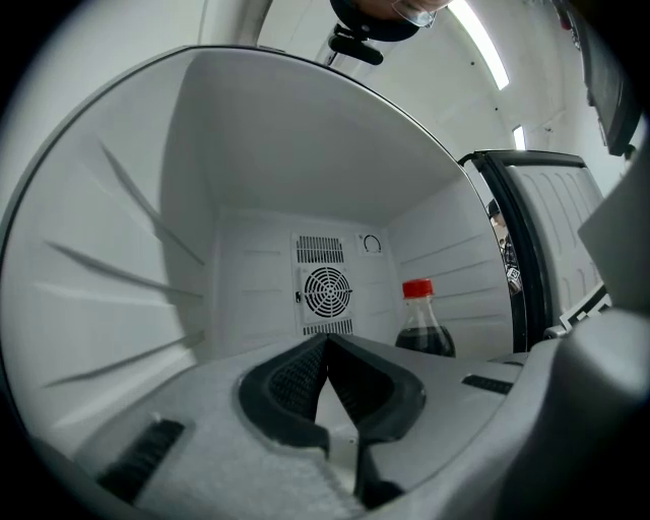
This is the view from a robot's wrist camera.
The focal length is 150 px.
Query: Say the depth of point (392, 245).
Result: roughly 32 cm
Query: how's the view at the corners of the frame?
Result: Dark, with strong fisheye distortion
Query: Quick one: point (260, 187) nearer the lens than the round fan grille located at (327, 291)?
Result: yes
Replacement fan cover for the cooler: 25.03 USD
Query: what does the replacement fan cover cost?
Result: The replacement fan cover costs 25.03 USD.
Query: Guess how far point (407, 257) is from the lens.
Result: roughly 29 cm
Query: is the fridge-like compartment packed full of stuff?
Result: No, it's mostly empty.
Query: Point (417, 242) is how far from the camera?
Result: roughly 26 cm
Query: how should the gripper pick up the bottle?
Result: Grip it gently around the body and keep it upright so the liquid doesn't spill or shake.
